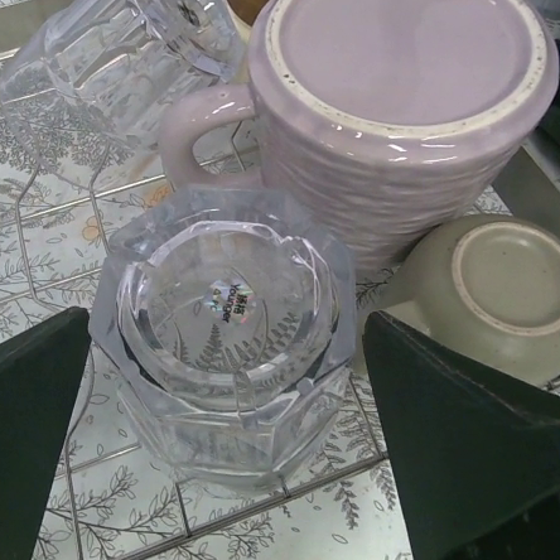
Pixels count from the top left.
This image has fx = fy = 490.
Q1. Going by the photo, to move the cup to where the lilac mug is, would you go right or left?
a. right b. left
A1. b.

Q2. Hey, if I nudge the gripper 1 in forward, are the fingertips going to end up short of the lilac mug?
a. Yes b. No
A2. a.

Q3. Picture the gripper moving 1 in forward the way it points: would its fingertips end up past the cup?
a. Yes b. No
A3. a.

